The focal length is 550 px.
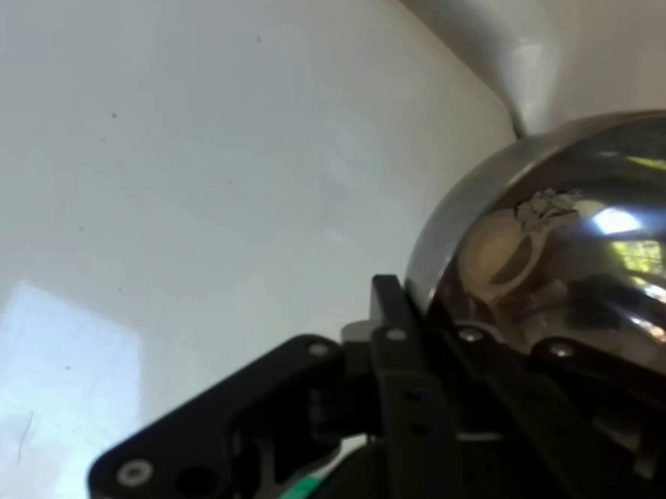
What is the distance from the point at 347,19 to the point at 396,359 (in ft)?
0.344

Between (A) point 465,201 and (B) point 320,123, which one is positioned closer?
(A) point 465,201

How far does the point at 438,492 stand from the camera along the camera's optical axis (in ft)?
0.242

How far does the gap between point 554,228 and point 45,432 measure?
0.674 feet

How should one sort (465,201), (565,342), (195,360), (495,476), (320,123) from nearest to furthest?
(495,476) < (565,342) < (465,201) < (320,123) < (195,360)

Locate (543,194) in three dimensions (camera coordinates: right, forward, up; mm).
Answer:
(64, 174, 17)

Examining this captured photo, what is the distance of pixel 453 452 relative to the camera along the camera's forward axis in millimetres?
85

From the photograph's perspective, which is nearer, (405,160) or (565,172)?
(565,172)

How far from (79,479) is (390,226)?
0.170 meters

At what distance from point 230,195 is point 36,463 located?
0.143 meters

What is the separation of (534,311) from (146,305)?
13.6 cm

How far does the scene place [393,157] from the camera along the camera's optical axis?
0.192m

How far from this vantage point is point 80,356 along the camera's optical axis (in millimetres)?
201

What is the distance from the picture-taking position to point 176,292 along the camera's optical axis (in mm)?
197

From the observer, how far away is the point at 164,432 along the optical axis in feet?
0.303

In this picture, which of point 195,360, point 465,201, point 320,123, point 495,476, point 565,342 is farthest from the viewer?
point 195,360

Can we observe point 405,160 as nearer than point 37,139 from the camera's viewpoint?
No

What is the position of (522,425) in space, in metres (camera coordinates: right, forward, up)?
(0.031, 0.092, -0.029)

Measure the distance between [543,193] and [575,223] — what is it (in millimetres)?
16

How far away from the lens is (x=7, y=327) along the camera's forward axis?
189 millimetres

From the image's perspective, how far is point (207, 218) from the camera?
186 millimetres

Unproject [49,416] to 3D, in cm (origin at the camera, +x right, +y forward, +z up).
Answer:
(-11.2, 21.1, -6.6)

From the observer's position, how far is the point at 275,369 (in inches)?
4.43
